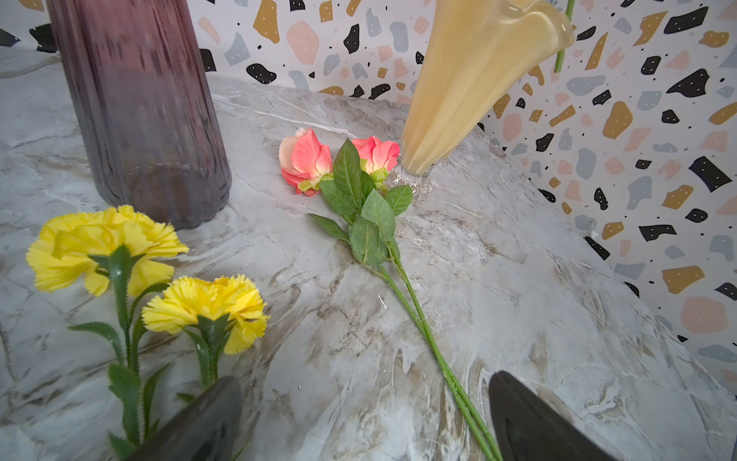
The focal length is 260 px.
The spot at pixel (237, 301) is how far from the camera in cm? A rough figure will do. Just the number. 17
Has the spot at pixel (601, 67) got more than 100cm of space between it and the camera? No.
How far are the spot at pixel (399, 350) and the spot at pixel (237, 301) from each other in cm? A rough figure will do. Just the number. 15
Can you tell how far the spot at pixel (463, 284) is from the camera in cm? A rough figure will do. Just the number. 32
What's the depth to the spot at pixel (604, 303) in cm? A rough figure will do. Just the number. 41
depth from camera for the spot at pixel (399, 350)
In cm, please. A rough figure will do. Just the number. 25
What is the depth value of the spot at pixel (521, 311) in cm? A rough figure will do. Just the number. 33
